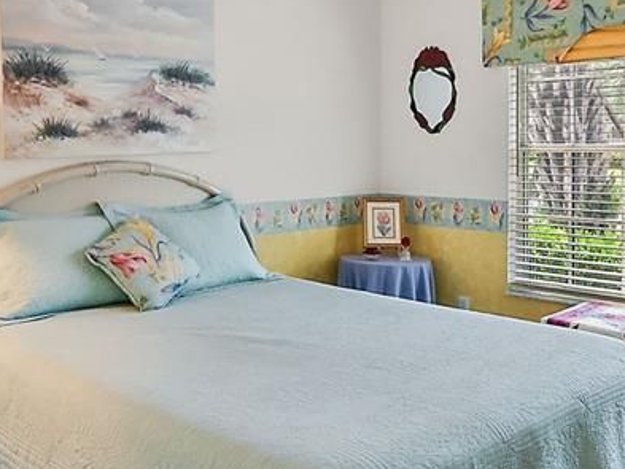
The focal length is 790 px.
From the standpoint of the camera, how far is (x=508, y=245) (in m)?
4.29

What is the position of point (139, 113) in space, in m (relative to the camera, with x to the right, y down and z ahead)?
(-0.78, -0.56, 3.59)

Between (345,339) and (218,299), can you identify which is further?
(218,299)

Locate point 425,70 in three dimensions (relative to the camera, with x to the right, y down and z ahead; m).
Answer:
(0.68, -0.98, 4.57)

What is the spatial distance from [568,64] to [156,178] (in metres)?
2.15

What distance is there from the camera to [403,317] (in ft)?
9.42

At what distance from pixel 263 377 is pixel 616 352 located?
1.11 metres

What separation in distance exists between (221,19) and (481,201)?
1732 millimetres

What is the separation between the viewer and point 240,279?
350cm

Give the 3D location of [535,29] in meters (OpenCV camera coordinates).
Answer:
(1.16, -1.07, 3.95)

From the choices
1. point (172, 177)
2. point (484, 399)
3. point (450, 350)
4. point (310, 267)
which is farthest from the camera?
point (310, 267)

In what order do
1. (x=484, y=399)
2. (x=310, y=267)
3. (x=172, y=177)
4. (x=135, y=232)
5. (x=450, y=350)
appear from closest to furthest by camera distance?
1. (x=484, y=399)
2. (x=450, y=350)
3. (x=135, y=232)
4. (x=172, y=177)
5. (x=310, y=267)

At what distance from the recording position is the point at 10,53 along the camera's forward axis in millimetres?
3158

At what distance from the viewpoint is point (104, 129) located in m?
3.48

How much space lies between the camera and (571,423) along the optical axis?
211 cm

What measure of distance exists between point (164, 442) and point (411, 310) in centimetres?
128

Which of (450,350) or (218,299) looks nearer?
(450,350)

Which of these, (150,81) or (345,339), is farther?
(150,81)

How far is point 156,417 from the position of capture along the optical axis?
1993mm

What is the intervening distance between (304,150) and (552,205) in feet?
4.53

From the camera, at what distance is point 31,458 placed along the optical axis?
7.56 feet

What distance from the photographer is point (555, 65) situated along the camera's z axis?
4.02 meters

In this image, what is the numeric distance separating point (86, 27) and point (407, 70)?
2.02 m
